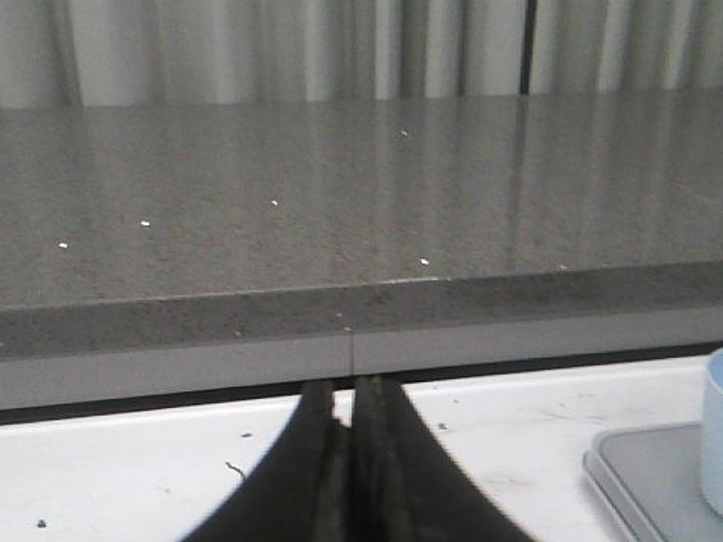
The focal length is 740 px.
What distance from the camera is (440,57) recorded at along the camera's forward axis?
1.169m

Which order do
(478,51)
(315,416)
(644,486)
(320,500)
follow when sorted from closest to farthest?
(320,500) < (315,416) < (644,486) < (478,51)

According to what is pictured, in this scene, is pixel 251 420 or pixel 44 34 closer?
pixel 251 420

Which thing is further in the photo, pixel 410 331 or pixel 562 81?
pixel 562 81

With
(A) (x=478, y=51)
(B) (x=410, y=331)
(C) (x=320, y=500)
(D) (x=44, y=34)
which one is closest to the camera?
(C) (x=320, y=500)

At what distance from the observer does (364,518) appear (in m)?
0.097

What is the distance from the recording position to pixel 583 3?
118.1cm

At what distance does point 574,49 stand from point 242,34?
1.742 feet

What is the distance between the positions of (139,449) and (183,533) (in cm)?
9.5

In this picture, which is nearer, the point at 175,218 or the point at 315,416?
the point at 315,416

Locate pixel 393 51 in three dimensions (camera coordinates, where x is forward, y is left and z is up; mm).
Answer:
(1150, -49, 339)

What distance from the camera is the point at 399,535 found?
0.078 metres

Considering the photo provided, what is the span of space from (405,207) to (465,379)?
0.183m

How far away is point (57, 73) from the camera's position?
1.114 meters

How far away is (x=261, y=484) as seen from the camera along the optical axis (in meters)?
0.087

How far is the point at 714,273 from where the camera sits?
62.1 centimetres

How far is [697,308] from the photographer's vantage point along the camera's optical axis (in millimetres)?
639

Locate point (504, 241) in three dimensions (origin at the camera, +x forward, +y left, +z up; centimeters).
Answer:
(64.6, -12.4, 2.6)

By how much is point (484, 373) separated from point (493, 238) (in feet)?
0.387

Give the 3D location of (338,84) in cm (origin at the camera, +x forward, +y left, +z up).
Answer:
(117.1, 3.6, 29.3)

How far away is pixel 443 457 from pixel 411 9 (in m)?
1.145

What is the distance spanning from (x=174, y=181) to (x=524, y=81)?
67.6cm

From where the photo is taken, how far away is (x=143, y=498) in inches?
19.43
